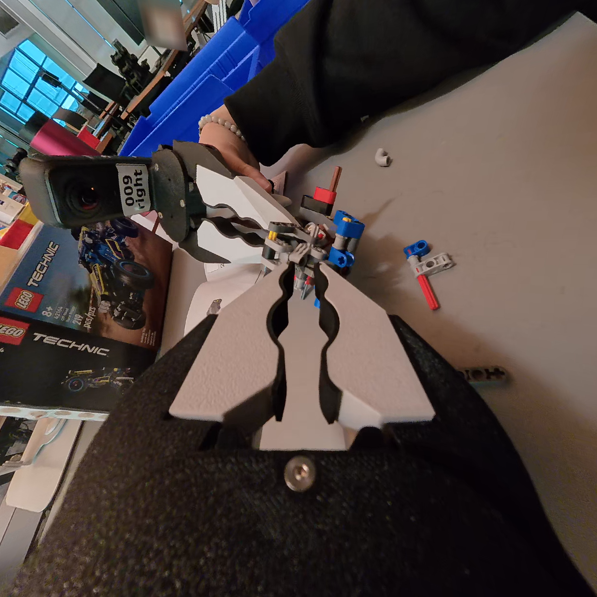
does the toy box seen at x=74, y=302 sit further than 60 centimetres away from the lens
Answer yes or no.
No.

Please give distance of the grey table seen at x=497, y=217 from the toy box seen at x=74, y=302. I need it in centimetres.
36.3 centimetres.

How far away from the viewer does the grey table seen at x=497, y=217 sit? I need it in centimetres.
15.7 centimetres.

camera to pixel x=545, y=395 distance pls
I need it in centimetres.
11.6 centimetres.

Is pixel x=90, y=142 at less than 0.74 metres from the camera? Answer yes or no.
No.

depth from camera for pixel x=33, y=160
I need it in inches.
6.3 inches.

